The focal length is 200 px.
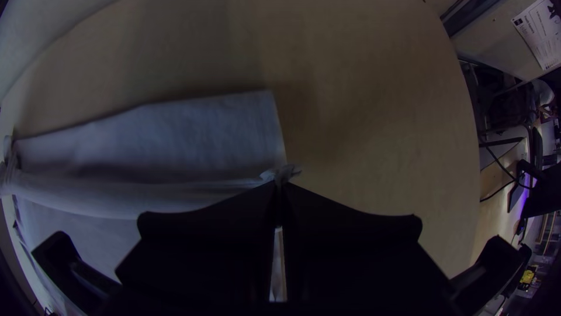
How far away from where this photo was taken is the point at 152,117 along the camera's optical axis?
12.6cm

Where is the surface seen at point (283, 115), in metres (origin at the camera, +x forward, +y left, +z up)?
(0.157, -0.003, 0.014)

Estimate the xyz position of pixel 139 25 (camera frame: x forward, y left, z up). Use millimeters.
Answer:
(157, 153, 118)

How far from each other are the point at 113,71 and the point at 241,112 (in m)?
0.155

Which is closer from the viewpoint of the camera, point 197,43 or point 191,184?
point 191,184

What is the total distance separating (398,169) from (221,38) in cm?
20.1

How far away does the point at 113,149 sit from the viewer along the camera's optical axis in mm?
121

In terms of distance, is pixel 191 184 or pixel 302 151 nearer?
pixel 191 184

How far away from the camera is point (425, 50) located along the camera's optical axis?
0.184 meters

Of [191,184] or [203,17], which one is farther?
[203,17]

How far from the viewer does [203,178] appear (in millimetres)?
129

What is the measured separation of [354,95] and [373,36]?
77 millimetres

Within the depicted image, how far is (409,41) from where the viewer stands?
0.183 metres

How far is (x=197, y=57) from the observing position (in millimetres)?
157

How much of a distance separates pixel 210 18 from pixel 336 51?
0.124 m

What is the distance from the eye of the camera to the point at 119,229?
0.413ft

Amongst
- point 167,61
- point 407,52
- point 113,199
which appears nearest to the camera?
point 113,199

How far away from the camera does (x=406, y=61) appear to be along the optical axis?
178 millimetres

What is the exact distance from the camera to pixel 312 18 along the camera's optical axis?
17.3 cm

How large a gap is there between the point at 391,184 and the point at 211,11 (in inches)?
9.36

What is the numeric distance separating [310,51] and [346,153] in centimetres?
9.3

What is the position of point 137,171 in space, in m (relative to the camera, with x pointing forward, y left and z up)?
(0.123, 0.108, -0.029)

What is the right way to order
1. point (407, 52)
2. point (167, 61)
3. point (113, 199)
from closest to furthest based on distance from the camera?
point (113, 199), point (167, 61), point (407, 52)
